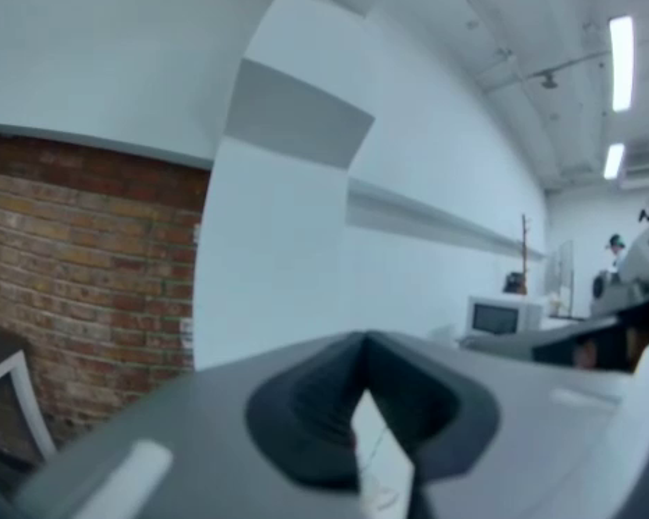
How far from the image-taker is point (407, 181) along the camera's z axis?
0.819 meters

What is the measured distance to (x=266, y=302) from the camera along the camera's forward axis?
0.567 m

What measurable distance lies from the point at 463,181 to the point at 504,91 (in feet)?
5.580

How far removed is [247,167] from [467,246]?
1.504 metres

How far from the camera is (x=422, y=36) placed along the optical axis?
920 millimetres

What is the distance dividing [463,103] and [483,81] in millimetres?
824

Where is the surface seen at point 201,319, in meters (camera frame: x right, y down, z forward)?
(-0.306, 0.152, 0.501)

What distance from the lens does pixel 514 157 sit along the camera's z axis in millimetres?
1756

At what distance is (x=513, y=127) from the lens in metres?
1.784

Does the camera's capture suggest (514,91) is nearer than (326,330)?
No

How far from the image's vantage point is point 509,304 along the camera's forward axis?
812 millimetres

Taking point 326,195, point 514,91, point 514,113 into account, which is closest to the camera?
point 326,195

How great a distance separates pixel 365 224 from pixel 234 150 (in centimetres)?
59.9

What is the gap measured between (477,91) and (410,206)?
1753 mm

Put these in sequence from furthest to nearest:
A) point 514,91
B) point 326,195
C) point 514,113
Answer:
point 514,113, point 514,91, point 326,195

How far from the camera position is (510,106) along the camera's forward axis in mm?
1467

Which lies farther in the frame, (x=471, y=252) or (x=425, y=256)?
(x=471, y=252)

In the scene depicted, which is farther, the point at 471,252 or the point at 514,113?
the point at 514,113

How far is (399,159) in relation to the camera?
0.796 m

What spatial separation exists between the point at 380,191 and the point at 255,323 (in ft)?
2.144

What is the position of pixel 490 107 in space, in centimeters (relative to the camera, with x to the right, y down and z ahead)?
(177.2, -163.1, 147.0)

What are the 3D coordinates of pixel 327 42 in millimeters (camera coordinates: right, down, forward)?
(-19, -627, 427)

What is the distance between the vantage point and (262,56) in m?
0.359
